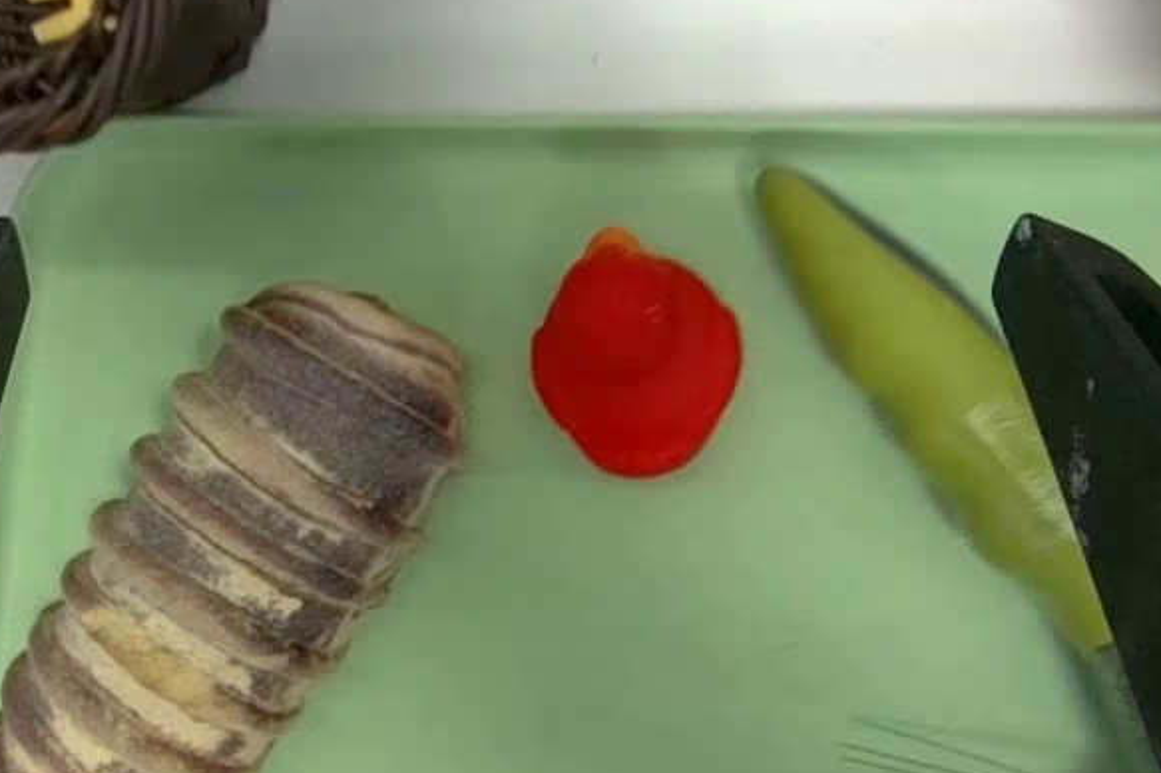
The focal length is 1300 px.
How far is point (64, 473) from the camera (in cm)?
35.5
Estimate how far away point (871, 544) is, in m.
0.285
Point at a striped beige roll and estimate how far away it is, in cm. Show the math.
Pixel: (230, 572)
Opposite edges: (100, 509), (341, 657)
Span in the image = √((341 - 100)² + (657 - 509)²) = 283 px
Real span ≈ 6.7 cm
Distance = focal length × real span / span in the image = 1300 × 6.7 / 283 = 30.8 cm
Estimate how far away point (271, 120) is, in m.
0.342
